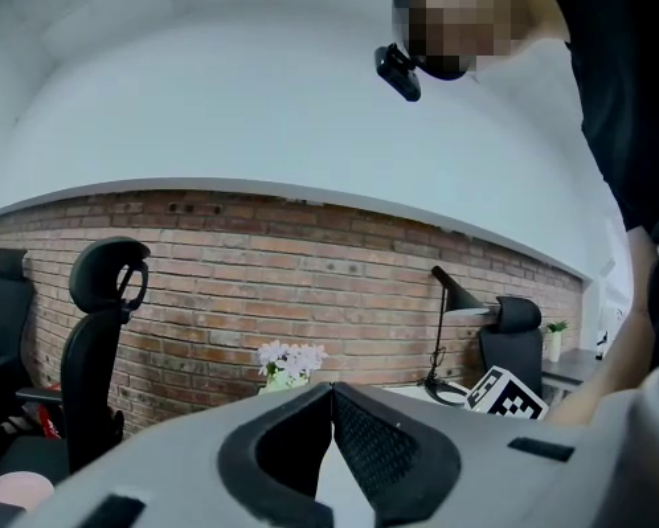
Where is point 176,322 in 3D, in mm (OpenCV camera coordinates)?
(-561, 201, 604)

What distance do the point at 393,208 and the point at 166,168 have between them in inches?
32.98

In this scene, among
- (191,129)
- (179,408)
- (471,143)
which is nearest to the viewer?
(179,408)

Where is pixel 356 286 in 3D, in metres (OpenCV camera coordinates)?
(0.103, 0.085, 0.747)

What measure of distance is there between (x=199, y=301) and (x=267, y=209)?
0.42m

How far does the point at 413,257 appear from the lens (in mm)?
817

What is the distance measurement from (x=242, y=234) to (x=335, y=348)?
0.55 metres

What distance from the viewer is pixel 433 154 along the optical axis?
2.551ft

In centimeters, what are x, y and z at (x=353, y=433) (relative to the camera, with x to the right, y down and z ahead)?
(1.2, 8.0, 7.4)

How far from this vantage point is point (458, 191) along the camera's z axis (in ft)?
2.51

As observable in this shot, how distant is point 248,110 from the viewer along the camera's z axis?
65.6 cm

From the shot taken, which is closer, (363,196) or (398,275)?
(363,196)

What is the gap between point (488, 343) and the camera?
706mm

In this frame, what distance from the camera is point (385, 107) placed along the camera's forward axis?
0.78m

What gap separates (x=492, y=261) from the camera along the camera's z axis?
2.995 feet

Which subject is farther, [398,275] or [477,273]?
[477,273]

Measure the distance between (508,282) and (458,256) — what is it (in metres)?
0.43

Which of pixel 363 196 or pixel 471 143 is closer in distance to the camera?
pixel 363 196

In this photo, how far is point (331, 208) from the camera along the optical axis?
31.07 inches

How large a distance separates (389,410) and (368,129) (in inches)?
35.90

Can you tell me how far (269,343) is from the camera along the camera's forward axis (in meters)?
0.65

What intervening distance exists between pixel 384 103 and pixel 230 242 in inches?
35.62

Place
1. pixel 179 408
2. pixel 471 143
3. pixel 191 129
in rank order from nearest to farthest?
pixel 179 408 < pixel 191 129 < pixel 471 143
